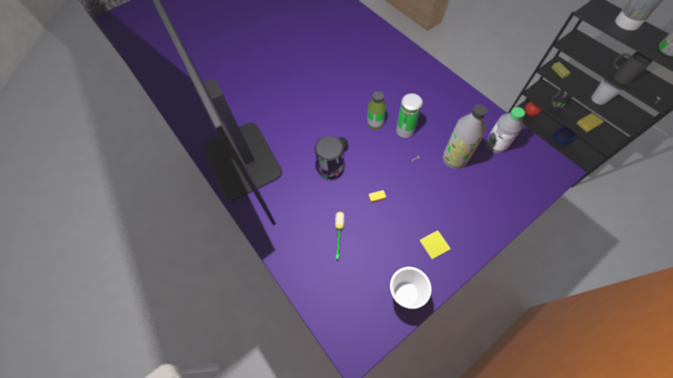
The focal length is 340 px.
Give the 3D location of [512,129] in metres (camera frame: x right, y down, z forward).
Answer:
(0.448, -0.152, 0.859)

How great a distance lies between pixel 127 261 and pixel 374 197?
5.010 ft

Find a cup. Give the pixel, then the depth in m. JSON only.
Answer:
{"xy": [410, 287], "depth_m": 0.793}

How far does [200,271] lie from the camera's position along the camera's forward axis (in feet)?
5.676

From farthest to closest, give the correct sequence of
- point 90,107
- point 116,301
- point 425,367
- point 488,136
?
point 90,107
point 116,301
point 425,367
point 488,136

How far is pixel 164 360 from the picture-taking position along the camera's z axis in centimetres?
155.2

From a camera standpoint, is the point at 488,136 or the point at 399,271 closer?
the point at 399,271

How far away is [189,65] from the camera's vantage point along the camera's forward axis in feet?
1.561

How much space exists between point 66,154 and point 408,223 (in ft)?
7.367

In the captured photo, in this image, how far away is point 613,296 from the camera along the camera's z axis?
100.1 centimetres

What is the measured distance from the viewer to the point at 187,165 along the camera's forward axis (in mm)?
2022

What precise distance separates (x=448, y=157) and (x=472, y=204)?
0.139 m

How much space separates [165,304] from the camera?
65.47 inches

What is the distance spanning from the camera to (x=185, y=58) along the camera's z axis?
482 millimetres

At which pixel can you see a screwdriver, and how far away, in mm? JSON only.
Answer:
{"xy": [339, 227], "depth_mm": 852}

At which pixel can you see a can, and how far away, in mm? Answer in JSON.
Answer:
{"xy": [330, 157], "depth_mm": 838}

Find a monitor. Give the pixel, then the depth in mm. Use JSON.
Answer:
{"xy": [216, 148], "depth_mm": 983}

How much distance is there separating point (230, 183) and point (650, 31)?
1648mm

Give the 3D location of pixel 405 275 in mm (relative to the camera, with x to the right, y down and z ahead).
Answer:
(159, 198, 772)

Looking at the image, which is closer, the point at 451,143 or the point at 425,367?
the point at 451,143

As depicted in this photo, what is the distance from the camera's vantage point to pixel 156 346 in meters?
1.581
